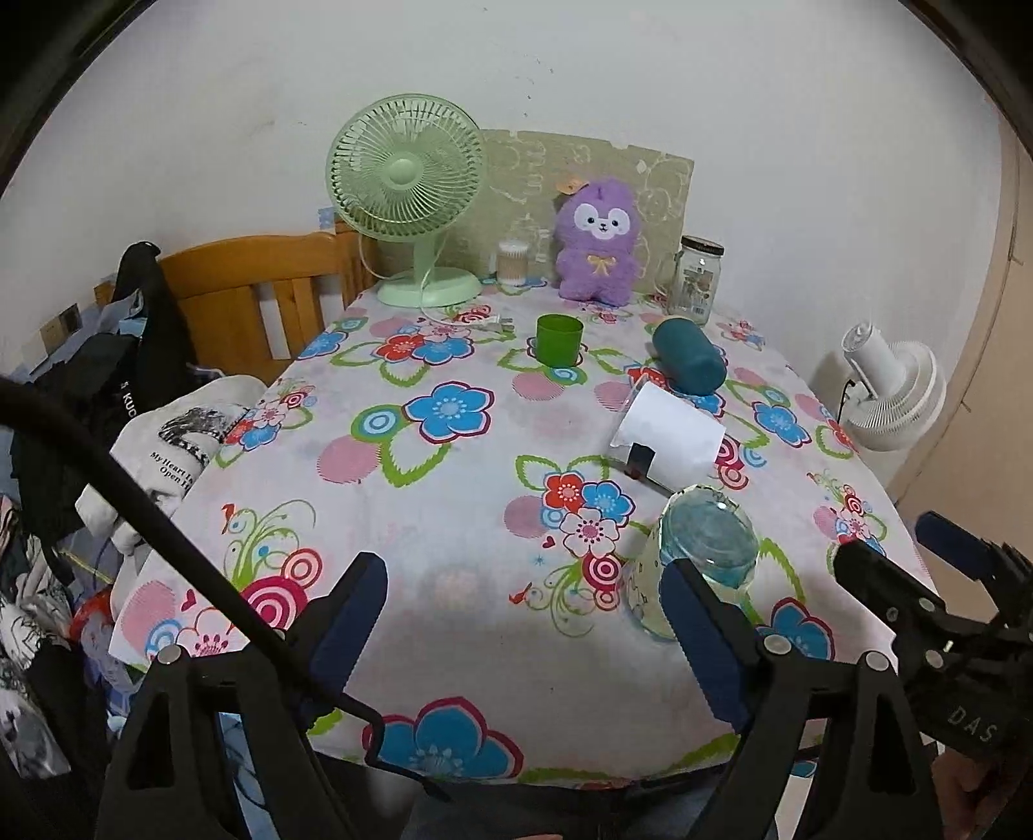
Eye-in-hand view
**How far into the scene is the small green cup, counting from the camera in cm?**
Around 42.0 centimeters.

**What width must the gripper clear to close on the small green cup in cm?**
Around 4.9 centimeters.

